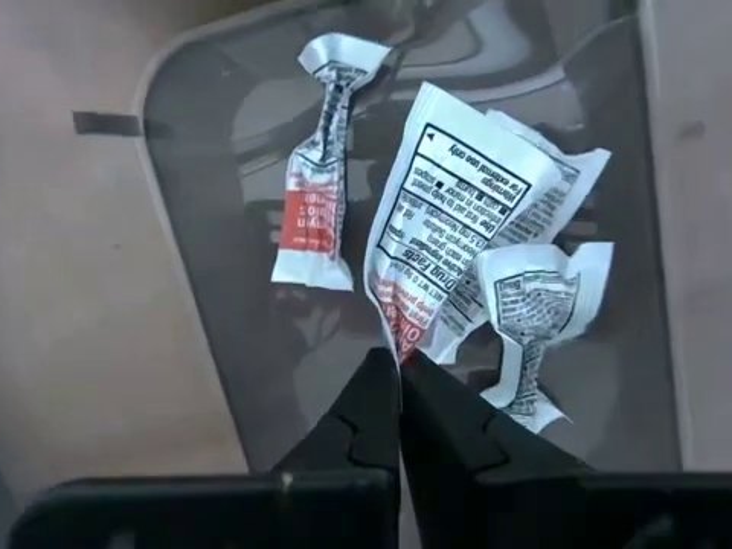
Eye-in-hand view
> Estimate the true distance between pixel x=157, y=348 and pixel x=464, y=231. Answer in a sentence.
The actual distance between pixel x=157, y=348 and pixel x=464, y=231 is close to 0.092 meters.
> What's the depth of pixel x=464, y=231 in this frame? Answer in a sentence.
The distance between the lens and pixel x=464, y=231 is 0.115 meters.
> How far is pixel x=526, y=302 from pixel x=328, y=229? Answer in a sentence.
Taking depth into account, pixel x=526, y=302 and pixel x=328, y=229 are 0.050 meters apart.
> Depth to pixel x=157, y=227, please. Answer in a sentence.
The depth of pixel x=157, y=227 is 0.131 meters.
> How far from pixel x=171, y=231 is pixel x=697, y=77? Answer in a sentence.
The 3D distance between pixel x=697, y=77 and pixel x=171, y=231 comes to 0.131 meters.
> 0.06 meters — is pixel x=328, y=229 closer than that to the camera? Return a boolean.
false
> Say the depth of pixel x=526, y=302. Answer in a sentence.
Pixel x=526, y=302 lies at roughly 0.115 meters from the camera.
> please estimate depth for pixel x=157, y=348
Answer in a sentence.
From where the picture was taken, pixel x=157, y=348 is about 0.141 meters away.
